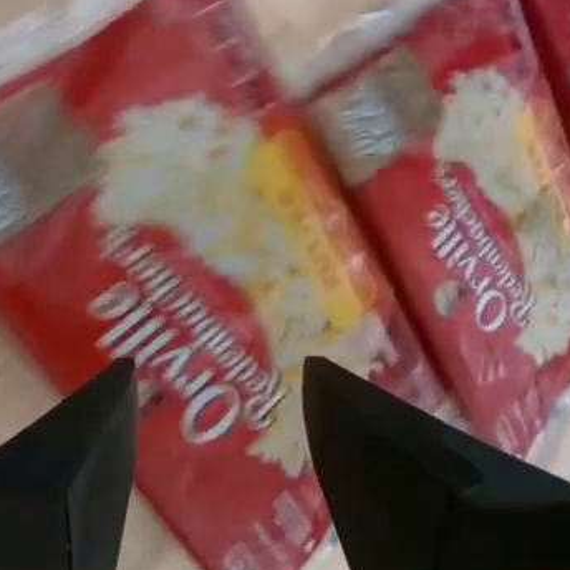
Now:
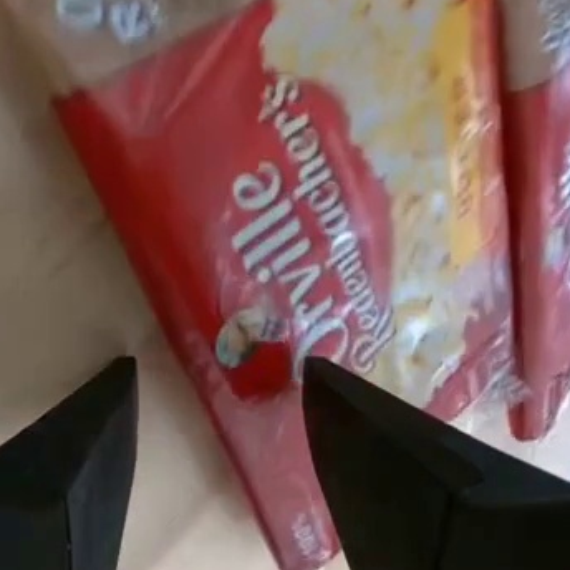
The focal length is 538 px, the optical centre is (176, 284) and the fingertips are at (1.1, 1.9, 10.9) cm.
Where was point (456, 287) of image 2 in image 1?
[348, 346]
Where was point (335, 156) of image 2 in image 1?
[181, 268]
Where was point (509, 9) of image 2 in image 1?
[324, 134]
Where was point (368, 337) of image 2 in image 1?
[260, 397]
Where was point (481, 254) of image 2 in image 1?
[367, 315]
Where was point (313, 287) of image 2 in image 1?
[187, 364]
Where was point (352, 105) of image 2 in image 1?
[186, 231]
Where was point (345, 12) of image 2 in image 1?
[159, 175]
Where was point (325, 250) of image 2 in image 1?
[191, 335]
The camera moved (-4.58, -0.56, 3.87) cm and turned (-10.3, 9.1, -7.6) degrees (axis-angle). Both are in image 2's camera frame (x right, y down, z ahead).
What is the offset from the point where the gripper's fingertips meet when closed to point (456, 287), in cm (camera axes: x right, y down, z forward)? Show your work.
Match in image 1: (348, 346)
Lens distortion: small
With the camera's turn undone = (348, 346) rotated by (10.3, -9.1, 7.6) degrees = (254, 264)
Shift in x = 254 − 456 = -202 px
Pixels from centre = 254 − 176 = 78 px
Depth = (focal length × move right − pixels from centre × move ahead) / shift = (538 × (-4.58) − 78 × 3.87) / (-202) = (-2464.04 − 301.86) / (-202) = -2765.9 / (-202) = 13.7 cm
Right of the camera = (x − centre x) × depth / focal length = (456 − 176) × 13.7 / 538 = 7.1 cm
Down from the camera = (y − centre y) × depth / focal length = (287 − 284) × 13.7 / 538 = 0.1 cm
Offset = (right, down, depth) − fingertips = (7.1, 0.1, 13.7) − (1.1, 1.9, 10.9) = (6.0, -1.8, 2.8) cm
Would the fingertips close on that exact spot? no
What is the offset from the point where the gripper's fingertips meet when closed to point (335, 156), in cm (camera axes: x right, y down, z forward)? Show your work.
Match in image 1: (181, 268)
Lens distortion: small
With the camera's turn undone = (181, 268) rotated by (10.3, -9.1, 7.6) degrees = (103, 164)
Shift in x = 103 − 335 = -232 px
Pixels from centre = 103 − 176 = -73 px
Depth = (focal length × move right − pixels from centre × move ahead) / shift = (538 × (-4.58) − (-73) × 3.87) / (-232) = (-2464.04 − (-282.51)) / (-232) = -2181.53 / (-232) = 9.4 cm
Right of the camera = (x − centre x) × depth / focal length = (335 − 176) × 9.4 / 538 = 2.8 cm
Down from the camera = (y − centre y) × depth / focal length = (156 − 284) × 9.4 / 538 = -2.2 cm
Offset = (right, down, depth) − fingertips = (2.8, -2.2, 9.4) − (1.1, 1.9, 10.9) = (1.7, -4.1, -1.5) cm
Would the fingertips close on that exact spot? no
